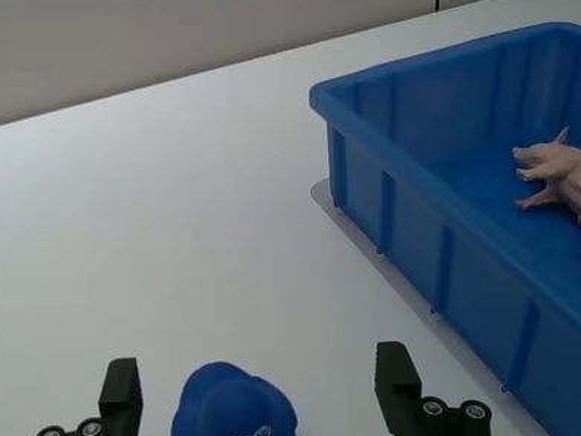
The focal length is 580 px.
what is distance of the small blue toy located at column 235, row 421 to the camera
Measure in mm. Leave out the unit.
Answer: 196
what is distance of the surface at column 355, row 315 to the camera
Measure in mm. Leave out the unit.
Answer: 294
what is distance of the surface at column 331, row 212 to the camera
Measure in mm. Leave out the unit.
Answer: 357
